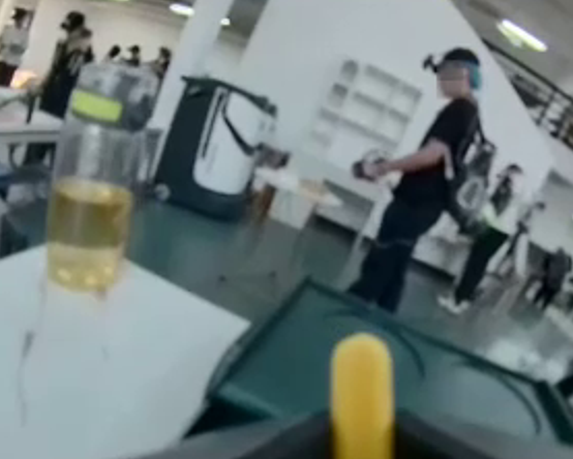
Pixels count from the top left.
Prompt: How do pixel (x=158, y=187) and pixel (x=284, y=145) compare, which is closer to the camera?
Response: pixel (x=158, y=187)

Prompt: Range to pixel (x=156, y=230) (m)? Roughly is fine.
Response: 2.2 meters

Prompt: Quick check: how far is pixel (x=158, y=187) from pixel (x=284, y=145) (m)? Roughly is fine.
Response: 1.6 meters

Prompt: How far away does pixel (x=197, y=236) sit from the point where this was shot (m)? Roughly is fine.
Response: 2.3 meters

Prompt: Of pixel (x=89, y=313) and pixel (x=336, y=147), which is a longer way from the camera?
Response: pixel (x=336, y=147)

